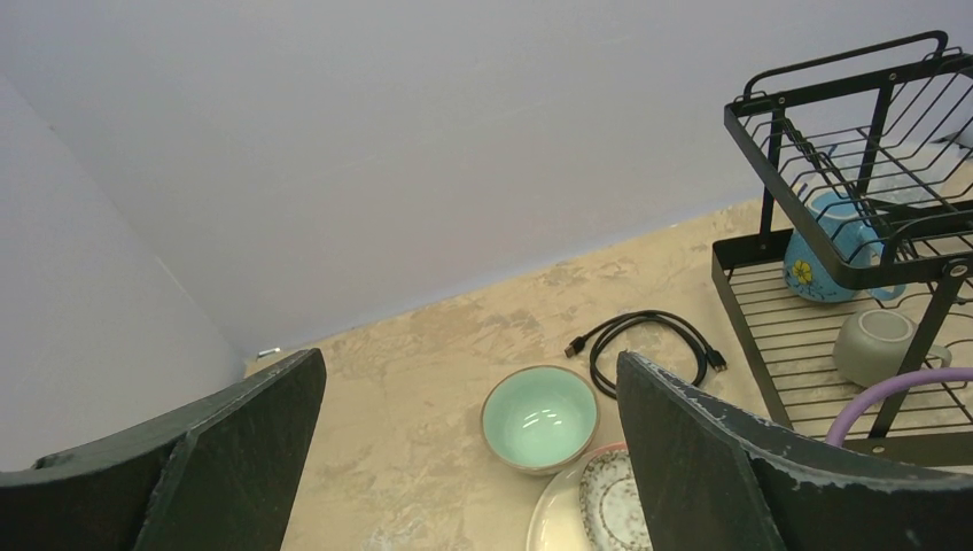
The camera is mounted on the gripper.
Robot self-check: advance 30cm in gripper direction; still short of the teal bowl at (538,416)? Yes or no? -> no
Given the gripper's current pointing direction, how far ahead of the fingertips is the grey speckled oval dish at (616,528) (cm)? A rough figure will do. Just the number. -> 4
hmm, the teal bowl at (538,416)... left of my hand or right? -> right
Am I to the right of the grey speckled oval dish at (616,528), meaning I should slide left? Yes or no? -> no
